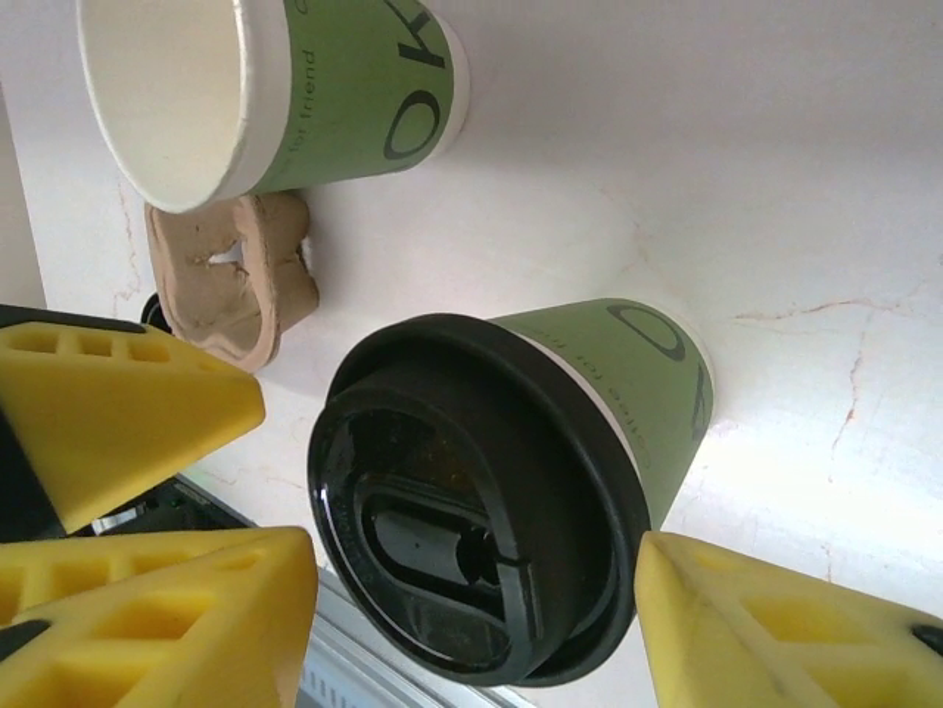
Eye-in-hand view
In which direction, left or right, would the cup travel across the frame if it were brought toward the middle? right
From the camera's view, to catch the cup before it topples sideways into the black lid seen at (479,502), put the support on its right or left side? right
If a portrait-mode effect kept the foreground crisp and blurred the background, which of the black lid or the cup would end up sharper? the black lid
If the photo is cropped starting at the lower edge, would the black lid be removed before the cup? yes
If a background remover erased everything farther away than the nearer of the cup and the black lid, would the cup be erased? yes
